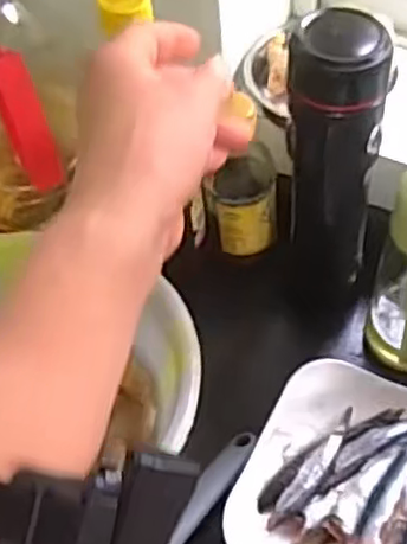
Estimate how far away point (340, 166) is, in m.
0.538
